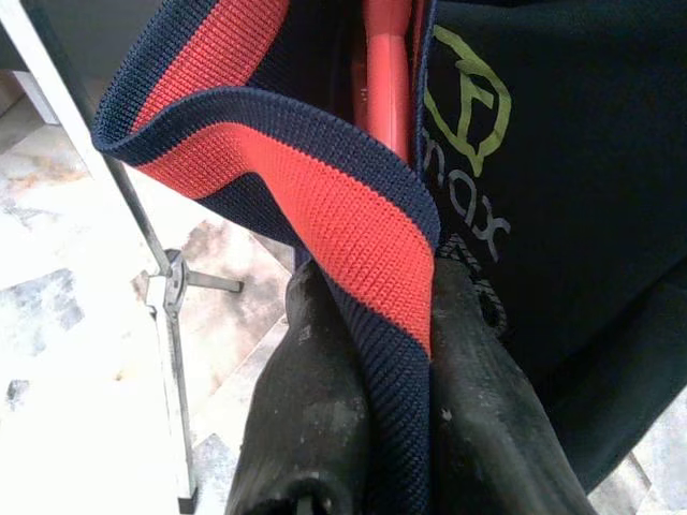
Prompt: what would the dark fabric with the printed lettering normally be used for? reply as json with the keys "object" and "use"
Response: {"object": "dark fabric with printed lettering", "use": "probably to be worn as clothing"}

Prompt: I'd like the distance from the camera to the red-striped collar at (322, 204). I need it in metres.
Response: 0.06 metres

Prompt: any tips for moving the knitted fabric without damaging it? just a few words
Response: grip firmly, lift slowly, don't overstretch it

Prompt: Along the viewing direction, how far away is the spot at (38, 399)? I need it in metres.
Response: 0.73 metres

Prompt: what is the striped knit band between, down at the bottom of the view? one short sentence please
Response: it's between the two dark gripper fingers.

